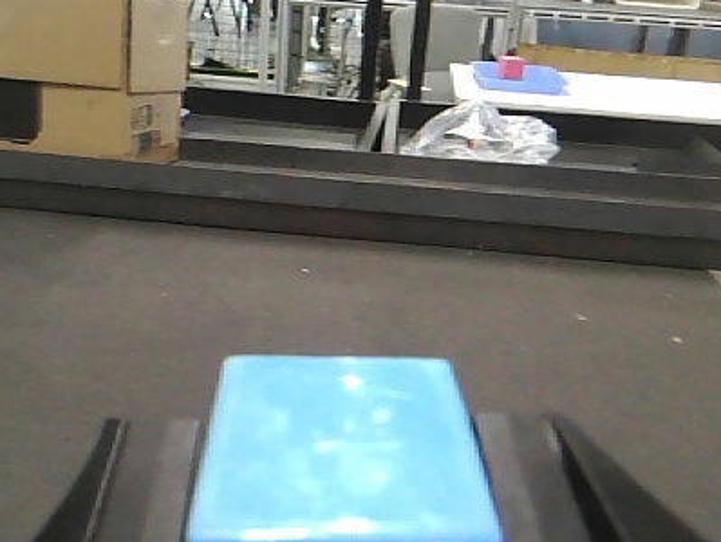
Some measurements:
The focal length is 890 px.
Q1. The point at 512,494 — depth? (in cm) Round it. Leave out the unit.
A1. 10

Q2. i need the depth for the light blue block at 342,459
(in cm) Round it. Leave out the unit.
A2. 9

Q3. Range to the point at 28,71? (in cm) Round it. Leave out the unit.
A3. 106

